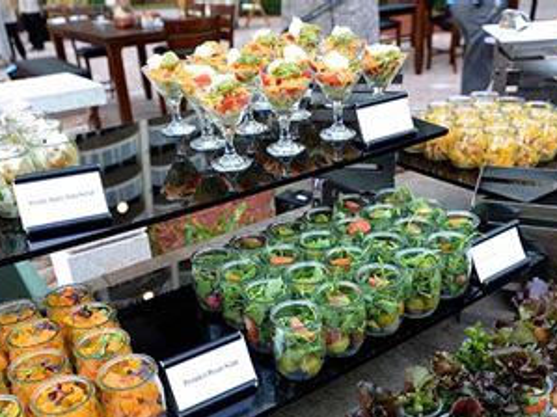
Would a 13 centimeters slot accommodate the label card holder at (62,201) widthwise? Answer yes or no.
yes
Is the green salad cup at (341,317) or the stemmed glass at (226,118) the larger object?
stemmed glass
